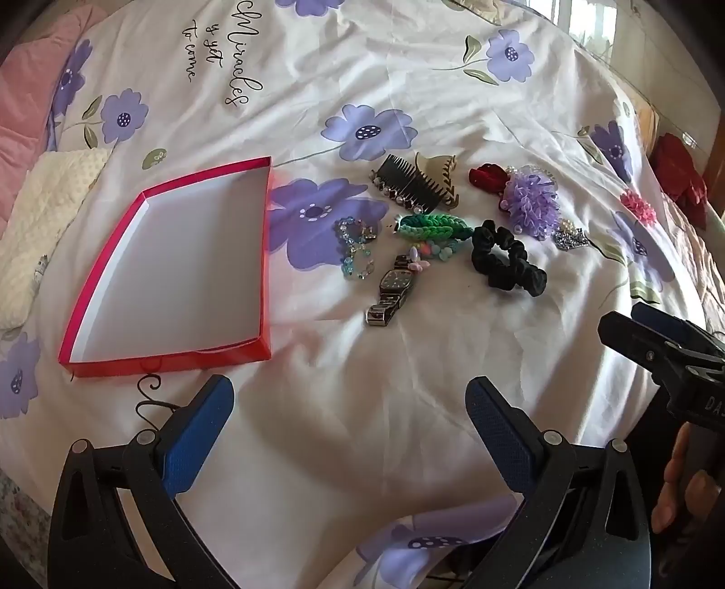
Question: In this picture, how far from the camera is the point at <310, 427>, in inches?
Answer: 6.1 in.

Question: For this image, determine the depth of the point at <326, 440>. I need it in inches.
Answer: 6.0 in.

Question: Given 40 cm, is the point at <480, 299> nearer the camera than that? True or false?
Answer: True.

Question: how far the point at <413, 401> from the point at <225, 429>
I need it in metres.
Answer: 0.122 m.

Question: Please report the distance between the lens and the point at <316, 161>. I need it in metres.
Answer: 0.381 m.

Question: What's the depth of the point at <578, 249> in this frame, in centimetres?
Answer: 25.0 cm.

